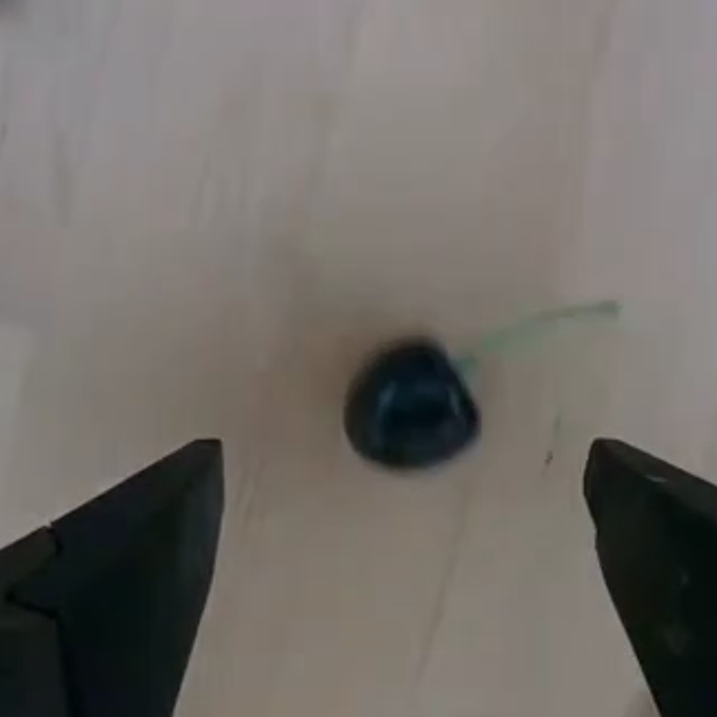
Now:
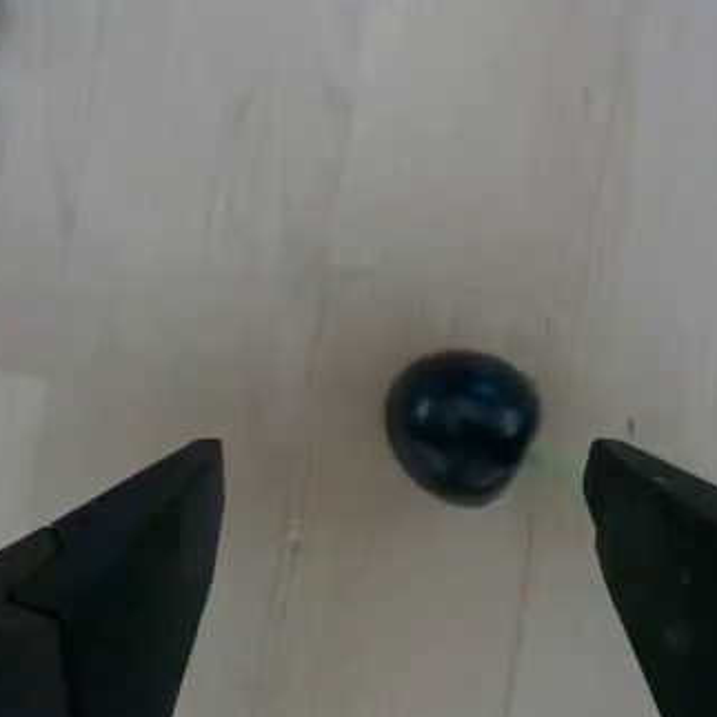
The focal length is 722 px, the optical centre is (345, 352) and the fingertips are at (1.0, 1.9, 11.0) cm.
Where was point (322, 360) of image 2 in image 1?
[289, 344]
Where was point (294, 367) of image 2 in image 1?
[263, 348]
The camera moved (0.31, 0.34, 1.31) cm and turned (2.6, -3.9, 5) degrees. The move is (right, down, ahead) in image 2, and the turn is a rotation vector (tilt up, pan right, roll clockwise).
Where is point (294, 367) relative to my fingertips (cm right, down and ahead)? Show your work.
In image 1: (263, 348)
Lens distortion: small
Corrected for the turn = (263, 348) rotated by (-2.6, 3.9, -5) degrees = (314, 386)
Shift in x = 314 − 294 = 20 px
Pixels from centre = 314 − 345 = -31 px
Depth = (focal length × move right − pixels from centre × move ahead) / shift = (722 × 0.31 − (-31) × 1.31) / 20 = (223.82 − (-40.61)) / 20 = 264.43 / 20 = 13.2 cm
Right of the camera = (x − centre x) × depth / focal length = (294 − 345) × 13.2 / 722 = -0.9 cm
Down from the camera = (y − centre y) × depth / focal length = (367 − 352) × 13.2 / 722 = 0.3 cm
From the fingertips = (right, down, depth) − fingertips = (-0.9, 0.3, 13.2) − (1.0, 1.9, 11.0) = (-1.9, -1.6, 2.2) cm
Between the fingers? no
